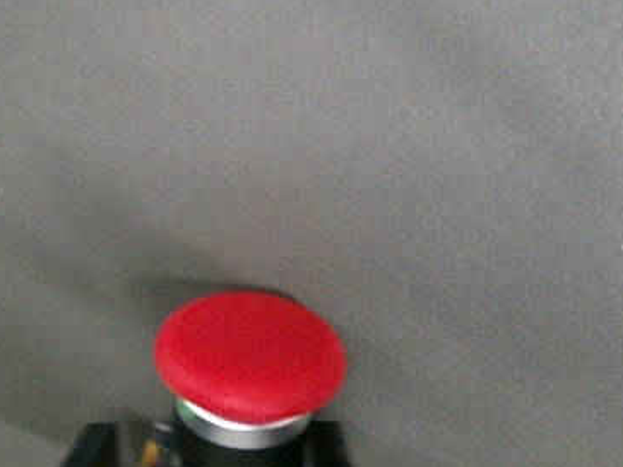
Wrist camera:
Query: distance camera the red button
Use cm. If something is missing from the image, reply "none".
Result: 12.9 cm
Query: Report the point-to-point distance between the spot at pixel (194, 317) and the spot at pixel (423, 325). Use cm.
Result: 5.2 cm
Query: What is the Euclidean distance between the spot at pixel (0, 204) and the spot at pixel (189, 279) (cm)?
Result: 4.6 cm
